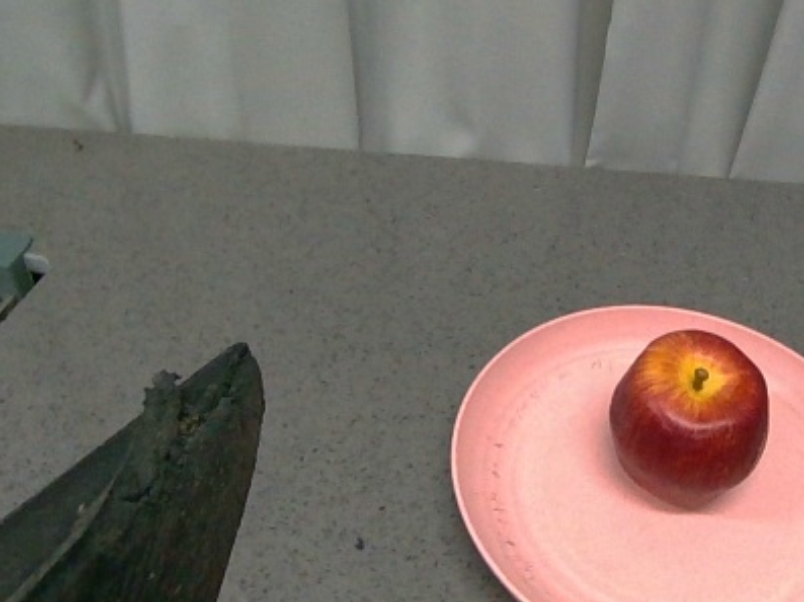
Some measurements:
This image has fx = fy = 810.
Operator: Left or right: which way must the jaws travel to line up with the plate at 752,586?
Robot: Right.
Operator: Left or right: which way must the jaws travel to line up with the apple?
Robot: Right.
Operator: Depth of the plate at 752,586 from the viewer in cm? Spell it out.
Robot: Thirty-eight centimetres.
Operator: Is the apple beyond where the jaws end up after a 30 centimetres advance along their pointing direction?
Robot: Nope.
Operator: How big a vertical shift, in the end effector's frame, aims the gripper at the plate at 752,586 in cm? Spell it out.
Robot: Twenty-seven centimetres down.
